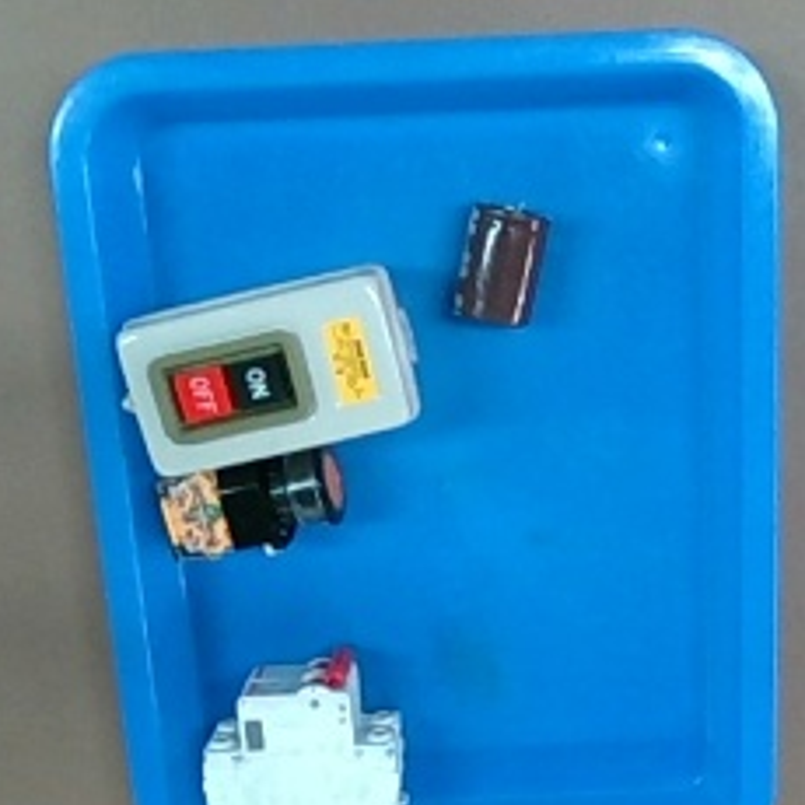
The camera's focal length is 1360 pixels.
Operator: I'm curious how wide the cream plastic switch box at (274, 369) is. (in cm) Roughly is fine.
Robot: 6 centimeters
Operator: Please, the length of the cream plastic switch box at (274, 369) in cm? Roughly is fine.
Robot: 10 centimeters
Operator: So how far away from us is the blue tray at (547, 575) in this picture in cm? Roughly is fine.
Robot: 56 centimeters
